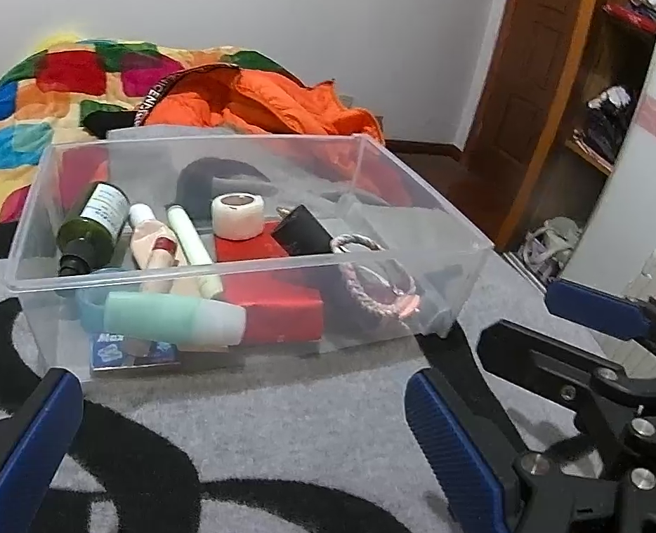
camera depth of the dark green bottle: 24.2 cm
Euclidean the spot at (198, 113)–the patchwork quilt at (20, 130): 33.2 cm
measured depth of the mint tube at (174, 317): 18.9 cm
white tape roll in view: yep
